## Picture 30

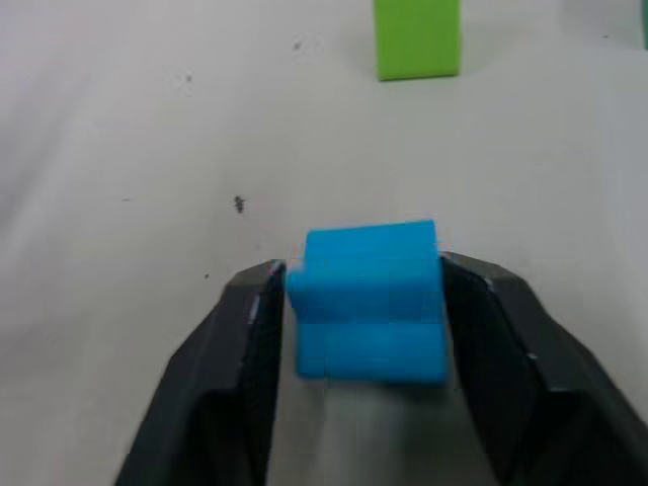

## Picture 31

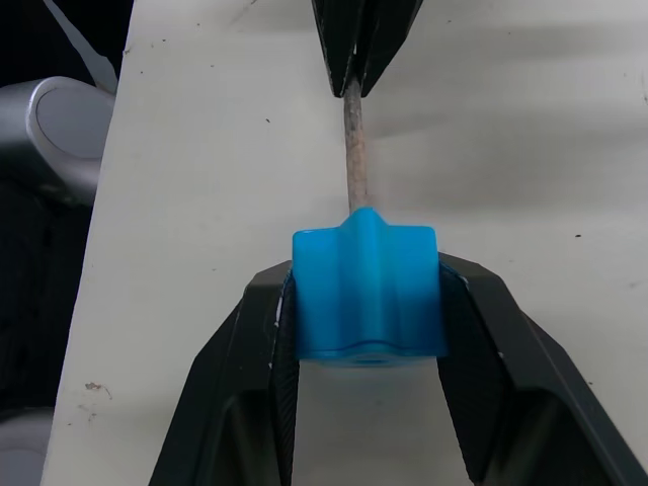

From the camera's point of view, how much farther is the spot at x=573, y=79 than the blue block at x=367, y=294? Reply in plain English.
Approximately 0.04 m.
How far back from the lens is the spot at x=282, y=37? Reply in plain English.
About 0.13 m.
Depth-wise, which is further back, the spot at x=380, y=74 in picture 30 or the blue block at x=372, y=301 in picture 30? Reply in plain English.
The spot at x=380, y=74 in picture 30 sits farther back.
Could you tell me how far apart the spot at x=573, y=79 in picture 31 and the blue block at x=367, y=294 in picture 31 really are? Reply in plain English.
That's roughly 0.10 m.
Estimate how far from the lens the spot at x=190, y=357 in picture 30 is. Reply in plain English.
The depth is 0.07 m.
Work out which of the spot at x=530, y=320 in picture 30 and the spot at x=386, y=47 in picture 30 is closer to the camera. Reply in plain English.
The spot at x=530, y=320 in picture 30 is nearer the lens.
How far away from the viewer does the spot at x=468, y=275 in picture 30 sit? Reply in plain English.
The spot at x=468, y=275 in picture 30 sits about 0.08 m away.
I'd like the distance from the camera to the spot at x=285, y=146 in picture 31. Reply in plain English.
It's 0.12 m away.
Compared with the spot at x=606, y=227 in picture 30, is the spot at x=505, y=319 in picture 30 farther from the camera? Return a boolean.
false
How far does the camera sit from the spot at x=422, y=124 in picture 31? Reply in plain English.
Close to 0.12 m.
